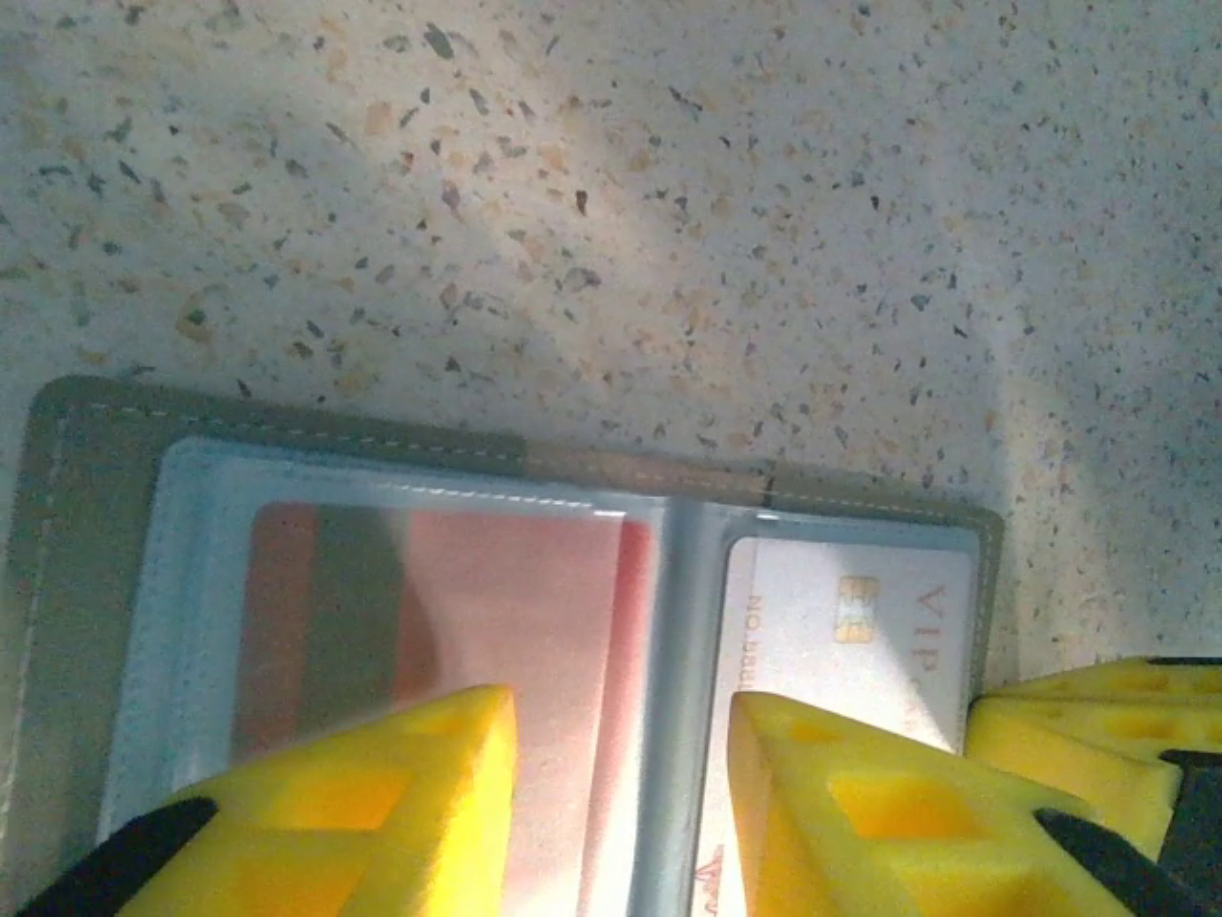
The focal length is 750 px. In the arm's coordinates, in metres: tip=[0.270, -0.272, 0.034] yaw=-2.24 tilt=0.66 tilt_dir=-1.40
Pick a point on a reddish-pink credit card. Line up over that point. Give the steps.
Reddish-pink credit card: pixel (480, 595)
Spot straight below the gripper: (567, 691)
Error right in the image ≈ -0.012 m
Error up in the image ≈ 0.016 m
Image right, in the arm's axes = (cos(yaw), sin(yaw)) = (cos(-2.24), sin(-2.24)) = (-0.620, -0.784)
Image up, in the arm's axes = (-sin(yaw), cos(yaw)) = (0.784, -0.620)
Move = error right × image right + error up × image up = -0.012 × (-0.620, -0.784) + 0.016 × (0.784, -0.620) = (0.020, -0.001) m
New position = tip + move = (0.270, -0.272) + (0.020, -0.001) = (0.290, -0.273) m
Distance to move = √(0.020² + (-0.001)²) = 0.02002 m
Lined up before the move (within 0.02 m)? 0.02002 ≥ 0.02, so no
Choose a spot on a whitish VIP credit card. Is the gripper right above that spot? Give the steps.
Whitish VIP credit card: pixel (860, 612)
Spot straight below the gripper: (567, 691)
Error right in the image ≈ 0.056 m
Error up in the image ≈ 0.007 m
Image right, in the arm's axes = (cos(yaw), sin(yaw)) = (cos(-2.24), sin(-2.24)) = (-0.620, -0.784)
Image up, in the arm's axes = (-sin(yaw), cos(yaw)) = (0.784, -0.620)
Move = error right × image right + error up × image up = 0.056 × (-0.620, -0.784) + 0.007 × (0.784, -0.620) = (-0.029, -0.048) m
New position = tip + move = (0.270, -0.272) + (-0.029, -0.048) = (0.241, -0.320) m
Distance to move = √((-0.029)² + (-0.048)²) = 0.056 m
Lined up (within 0.02 m)? 0.056 ≥ 0.02, so no
